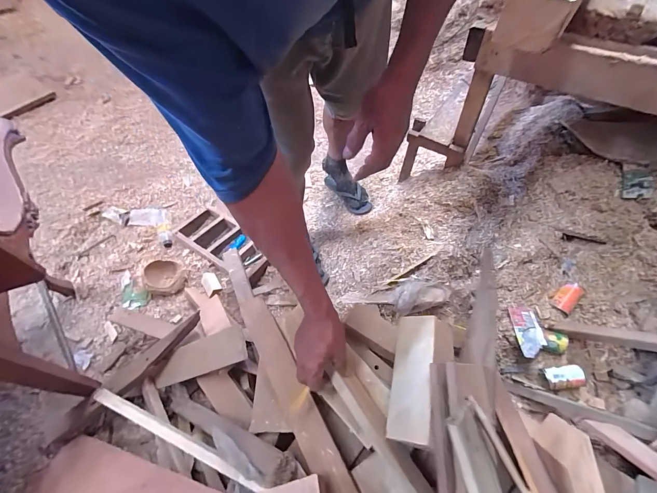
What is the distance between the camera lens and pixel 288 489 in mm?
492

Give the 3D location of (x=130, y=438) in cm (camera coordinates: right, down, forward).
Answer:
(-51.8, 50.4, 79.8)

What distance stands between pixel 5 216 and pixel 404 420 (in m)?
0.808

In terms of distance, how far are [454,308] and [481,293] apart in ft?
0.758

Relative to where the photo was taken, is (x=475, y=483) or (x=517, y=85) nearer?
(x=475, y=483)

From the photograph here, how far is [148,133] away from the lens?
59.00 inches

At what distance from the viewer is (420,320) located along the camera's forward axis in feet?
1.927

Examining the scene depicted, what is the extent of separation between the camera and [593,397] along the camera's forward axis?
2.552 feet

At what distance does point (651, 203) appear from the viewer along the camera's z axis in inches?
32.43

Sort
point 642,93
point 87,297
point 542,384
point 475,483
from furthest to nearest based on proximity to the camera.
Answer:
point 87,297 > point 542,384 > point 642,93 > point 475,483

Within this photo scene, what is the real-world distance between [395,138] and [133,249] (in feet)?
3.618

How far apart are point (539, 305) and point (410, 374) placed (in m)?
0.576

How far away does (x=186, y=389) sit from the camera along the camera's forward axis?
2.734 feet

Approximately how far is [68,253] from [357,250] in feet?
3.475

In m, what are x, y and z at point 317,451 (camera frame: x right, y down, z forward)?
(-0.019, 0.370, 0.550)

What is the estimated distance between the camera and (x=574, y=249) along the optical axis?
3.014ft

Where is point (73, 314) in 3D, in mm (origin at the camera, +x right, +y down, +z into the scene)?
(-847, 227, 1015)

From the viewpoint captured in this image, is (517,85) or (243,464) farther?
(517,85)

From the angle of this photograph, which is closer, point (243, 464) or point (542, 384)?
point (243, 464)

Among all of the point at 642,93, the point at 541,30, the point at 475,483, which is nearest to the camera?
the point at 475,483

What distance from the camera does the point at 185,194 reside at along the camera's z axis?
1.318m

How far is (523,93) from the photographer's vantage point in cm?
160.0

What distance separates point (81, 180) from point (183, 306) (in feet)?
2.681
